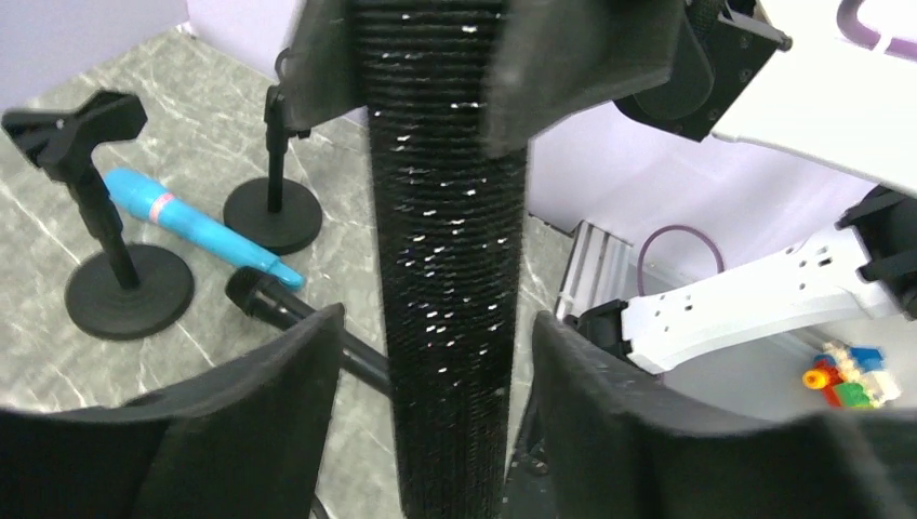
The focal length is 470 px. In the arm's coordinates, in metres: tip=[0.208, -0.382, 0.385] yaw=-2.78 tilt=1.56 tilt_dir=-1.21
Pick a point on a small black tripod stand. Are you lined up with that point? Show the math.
Small black tripod stand: at (129, 294)
Where the gripper would land if lowered vertically: (438, 317)
Offset right in the image ≈ -0.232 m
Offset up in the image ≈ 0.179 m
Image right, in the arm's axes = (cos(yaw), sin(yaw)) = (cos(-2.78), sin(-2.78)) = (-0.935, -0.354)
Image up, in the arm's axes = (-sin(yaw), cos(yaw)) = (0.354, -0.935)
Move = offset right × image right + offset up × image up = -0.232 × (-0.935, -0.354) + 0.179 × (0.354, -0.935) = (0.280, -0.085) m
Target = tip + move = (0.208, -0.382) + (0.280, -0.085) = (0.488, -0.467) m
Distance to move = √(0.280² + (-0.085)²) = 0.293 m
Lined up (within 0.02 m)? 0.293 ≥ 0.02, so no
